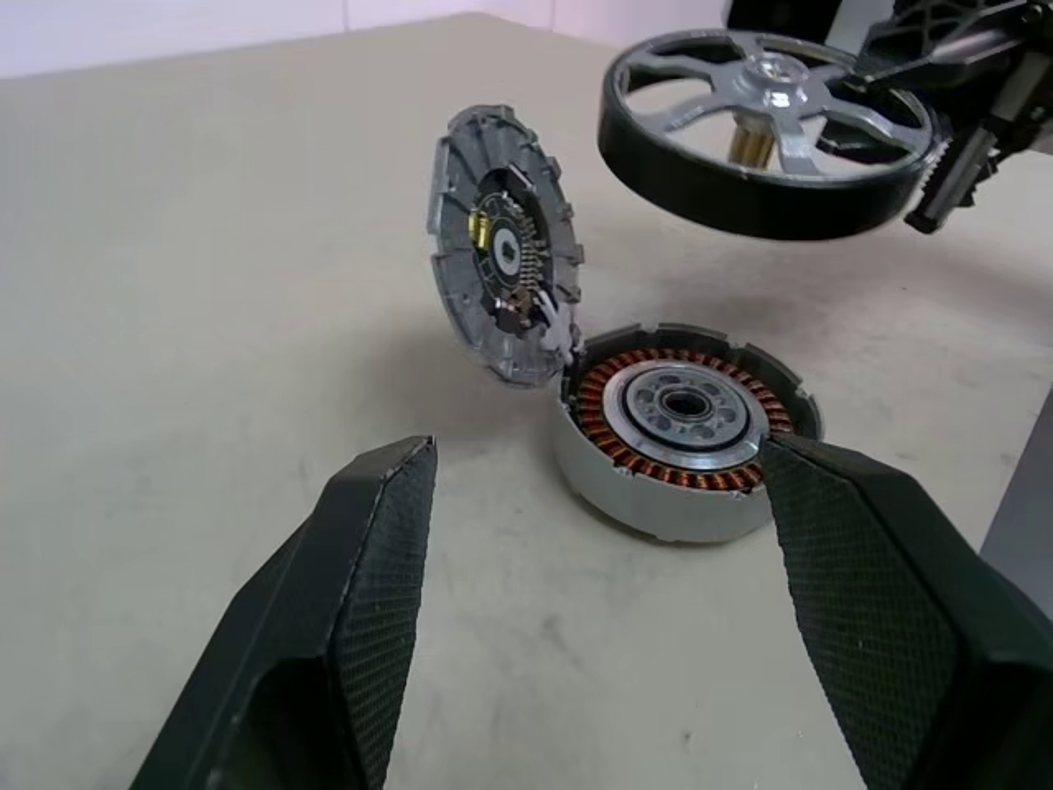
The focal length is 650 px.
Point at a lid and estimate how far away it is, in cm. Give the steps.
Location: (505, 262)
Endpoints: (469, 107), (539, 385)
Size in pixels = sqrt((539 - 469)^2 + (385 - 107)^2) = 287 px
Physical size: about 7.2 cm
Depth = focal length * physical size / size in pixels = 650 * 7.2 / 287 = 16.3 cm
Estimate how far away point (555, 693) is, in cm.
14.8
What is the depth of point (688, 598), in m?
0.17
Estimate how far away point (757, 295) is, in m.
0.29
